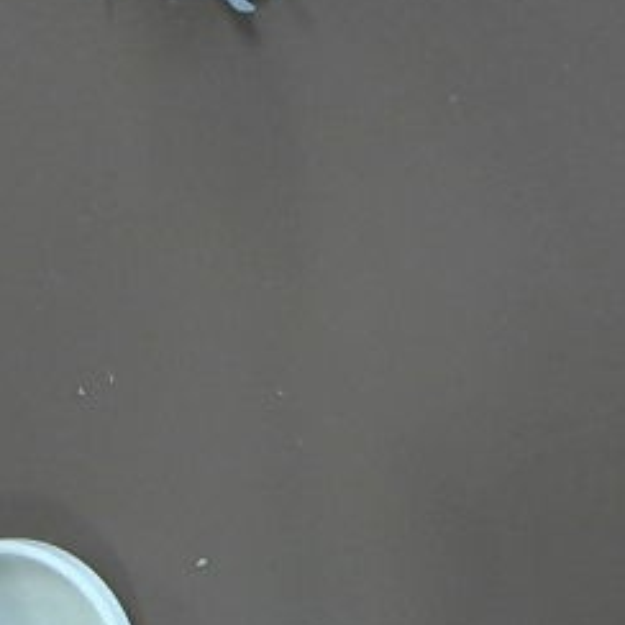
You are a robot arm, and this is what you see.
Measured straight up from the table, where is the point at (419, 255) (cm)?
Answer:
0.0
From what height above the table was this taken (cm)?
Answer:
26.8
